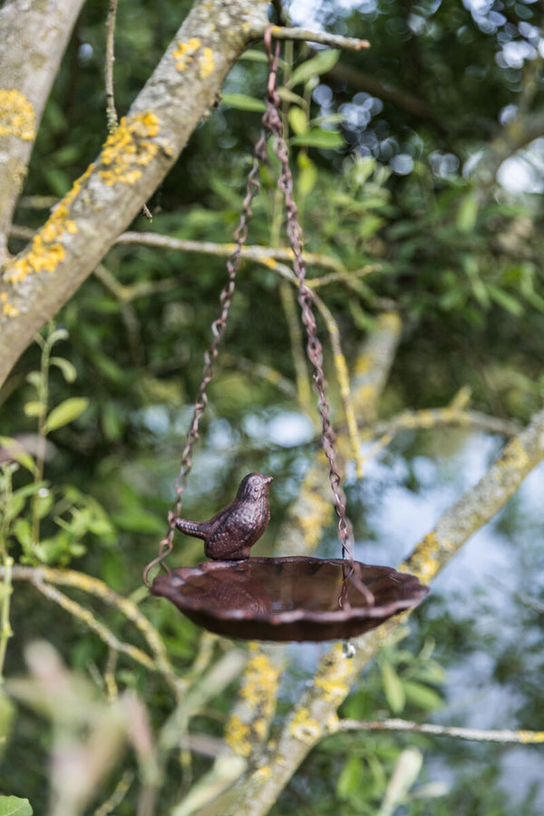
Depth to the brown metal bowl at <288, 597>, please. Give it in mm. Around 970 mm
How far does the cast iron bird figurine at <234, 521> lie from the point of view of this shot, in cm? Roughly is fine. Around 99 cm
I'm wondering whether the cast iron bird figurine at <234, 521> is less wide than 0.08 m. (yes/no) Yes
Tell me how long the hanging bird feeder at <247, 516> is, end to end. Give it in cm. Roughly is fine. Around 50 cm
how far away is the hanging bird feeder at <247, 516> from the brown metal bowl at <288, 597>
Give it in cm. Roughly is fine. Around 7 cm
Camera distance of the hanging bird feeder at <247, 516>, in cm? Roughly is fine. Around 99 cm
